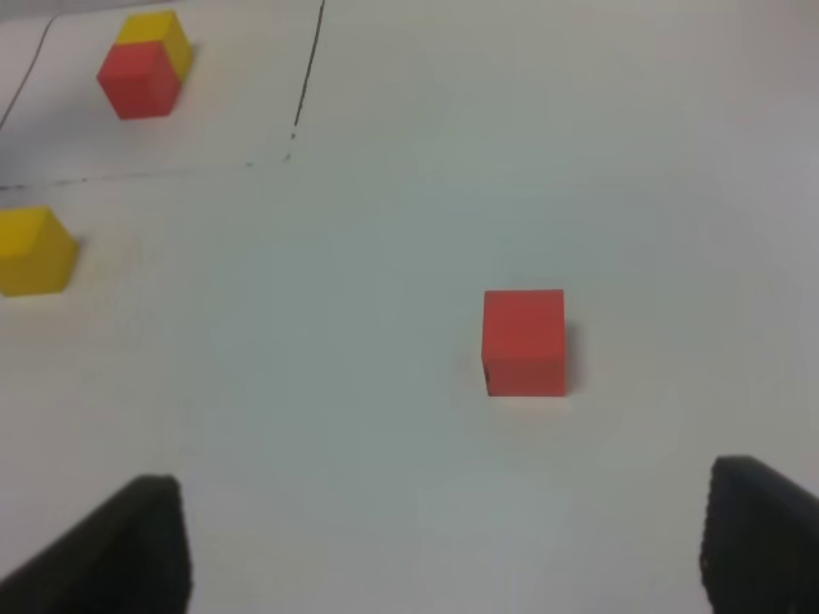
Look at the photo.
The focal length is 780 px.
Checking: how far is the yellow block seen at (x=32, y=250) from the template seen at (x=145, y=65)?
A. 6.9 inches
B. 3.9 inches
A.
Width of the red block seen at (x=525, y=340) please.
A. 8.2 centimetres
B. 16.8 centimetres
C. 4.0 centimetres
C.
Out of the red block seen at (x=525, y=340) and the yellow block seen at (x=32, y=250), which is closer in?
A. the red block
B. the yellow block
A.
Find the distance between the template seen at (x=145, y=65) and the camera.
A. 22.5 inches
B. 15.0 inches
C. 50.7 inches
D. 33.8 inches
A.
